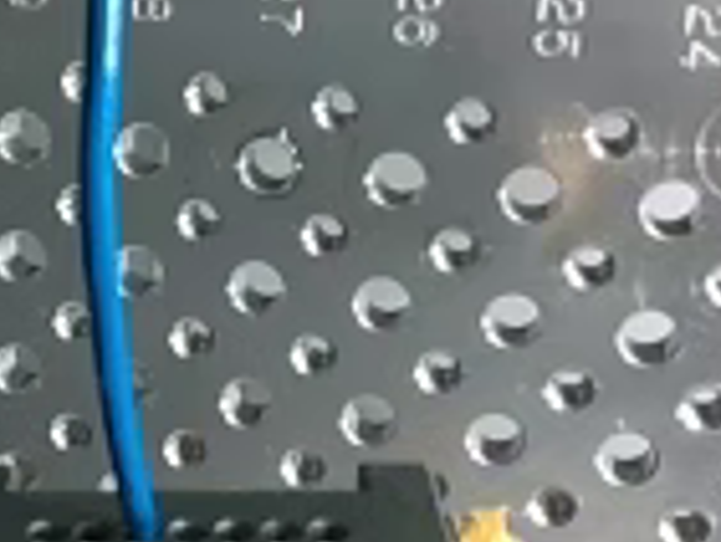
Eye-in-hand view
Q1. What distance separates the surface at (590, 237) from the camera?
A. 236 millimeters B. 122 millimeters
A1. A

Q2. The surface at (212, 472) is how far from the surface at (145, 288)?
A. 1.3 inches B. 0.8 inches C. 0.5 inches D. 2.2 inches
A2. A

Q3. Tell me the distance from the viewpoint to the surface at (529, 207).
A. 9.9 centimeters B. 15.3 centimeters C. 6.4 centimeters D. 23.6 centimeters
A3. D

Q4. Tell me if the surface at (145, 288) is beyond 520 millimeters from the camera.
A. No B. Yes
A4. A

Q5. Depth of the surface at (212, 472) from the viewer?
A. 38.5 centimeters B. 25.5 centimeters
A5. B

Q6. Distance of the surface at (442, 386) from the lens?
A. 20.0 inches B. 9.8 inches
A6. B

